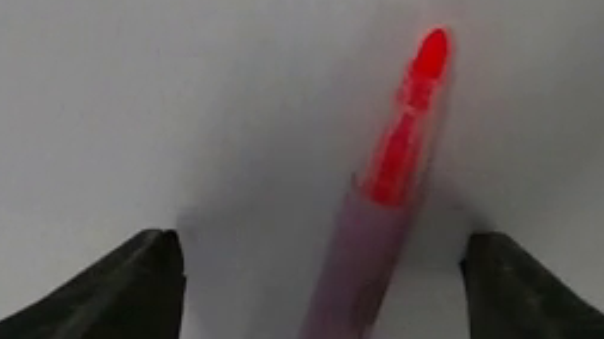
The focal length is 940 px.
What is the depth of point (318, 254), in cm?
15.1
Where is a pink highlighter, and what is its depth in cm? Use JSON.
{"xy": [380, 204], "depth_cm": 14.5}
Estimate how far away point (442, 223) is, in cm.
14.5
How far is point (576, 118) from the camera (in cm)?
13.4
